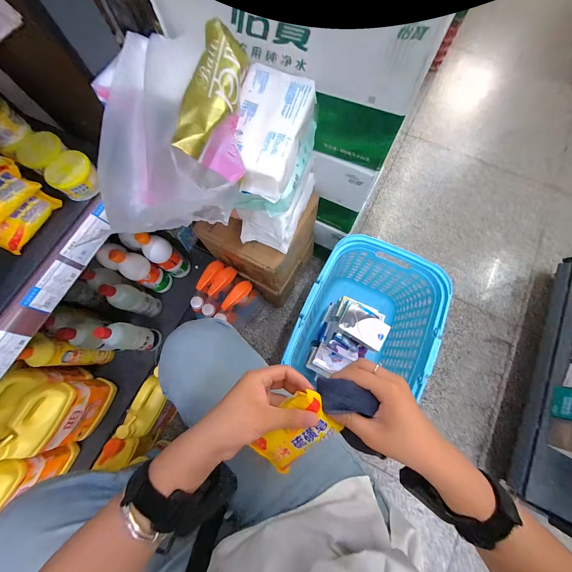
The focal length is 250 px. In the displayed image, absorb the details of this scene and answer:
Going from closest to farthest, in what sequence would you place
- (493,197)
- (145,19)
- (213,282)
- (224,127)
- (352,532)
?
(224,127), (352,532), (145,19), (213,282), (493,197)

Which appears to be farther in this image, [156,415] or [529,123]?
[529,123]

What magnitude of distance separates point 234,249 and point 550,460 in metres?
0.952

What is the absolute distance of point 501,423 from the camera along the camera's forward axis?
768mm

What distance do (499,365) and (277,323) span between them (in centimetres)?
74.9

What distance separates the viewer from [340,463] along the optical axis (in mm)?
413

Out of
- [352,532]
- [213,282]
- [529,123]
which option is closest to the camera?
[352,532]

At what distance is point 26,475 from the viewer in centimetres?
55.0

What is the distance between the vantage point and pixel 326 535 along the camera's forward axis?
1.086ft

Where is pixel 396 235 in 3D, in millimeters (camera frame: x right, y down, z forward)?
(422, -195, 965)

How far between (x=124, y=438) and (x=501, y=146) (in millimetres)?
1757

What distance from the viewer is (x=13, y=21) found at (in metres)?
0.237

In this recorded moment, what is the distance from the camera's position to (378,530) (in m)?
0.340

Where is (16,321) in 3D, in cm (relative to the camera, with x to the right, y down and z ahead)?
(-41.2, 5.4, 38.5)

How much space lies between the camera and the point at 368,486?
39.3 centimetres

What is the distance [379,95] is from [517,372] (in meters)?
0.928

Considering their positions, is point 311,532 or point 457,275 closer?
point 311,532

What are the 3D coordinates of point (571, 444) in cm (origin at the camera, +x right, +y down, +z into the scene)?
(69.8, 38.8, 61.7)

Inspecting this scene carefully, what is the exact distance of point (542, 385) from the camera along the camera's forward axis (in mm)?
720

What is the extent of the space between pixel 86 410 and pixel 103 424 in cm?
17.0

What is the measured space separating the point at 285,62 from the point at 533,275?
1.087 meters

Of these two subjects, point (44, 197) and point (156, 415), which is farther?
point (156, 415)

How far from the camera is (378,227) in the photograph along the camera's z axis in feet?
3.207
